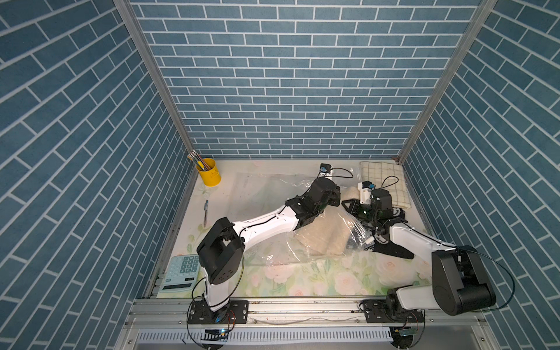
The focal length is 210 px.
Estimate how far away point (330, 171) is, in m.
0.722
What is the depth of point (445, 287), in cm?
44.7
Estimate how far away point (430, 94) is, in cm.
97.2
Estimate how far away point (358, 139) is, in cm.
115.5
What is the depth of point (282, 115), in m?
1.050
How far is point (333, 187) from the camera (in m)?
0.623
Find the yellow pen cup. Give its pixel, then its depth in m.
(211, 177), 1.054 m
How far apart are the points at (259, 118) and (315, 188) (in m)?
0.595
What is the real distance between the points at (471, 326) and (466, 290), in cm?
47.7
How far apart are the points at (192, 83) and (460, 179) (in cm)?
116.2
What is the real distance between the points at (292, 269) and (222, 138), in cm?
74.5
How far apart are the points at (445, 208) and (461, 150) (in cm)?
25.2
